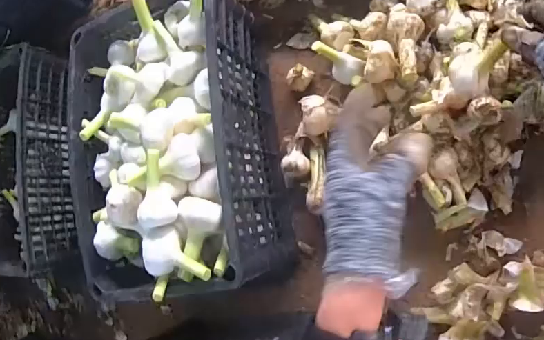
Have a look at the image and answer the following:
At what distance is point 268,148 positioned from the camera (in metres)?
0.742

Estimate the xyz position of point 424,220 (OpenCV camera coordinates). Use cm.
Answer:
(24.5, 8.3, 65.5)

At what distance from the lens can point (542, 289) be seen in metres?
0.563

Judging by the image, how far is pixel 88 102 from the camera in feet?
2.319

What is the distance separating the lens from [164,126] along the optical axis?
1.902 ft

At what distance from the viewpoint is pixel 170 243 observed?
0.569m

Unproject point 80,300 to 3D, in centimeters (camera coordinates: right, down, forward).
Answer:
(-54.1, 32.7, 102.1)

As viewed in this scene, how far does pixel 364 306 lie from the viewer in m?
0.280

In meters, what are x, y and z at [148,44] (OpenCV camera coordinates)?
(-0.208, -0.189, 0.640)

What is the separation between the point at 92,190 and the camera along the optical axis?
700 mm

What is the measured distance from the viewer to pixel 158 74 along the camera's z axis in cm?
62.2

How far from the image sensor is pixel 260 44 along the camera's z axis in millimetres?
786

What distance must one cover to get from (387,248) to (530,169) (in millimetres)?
475
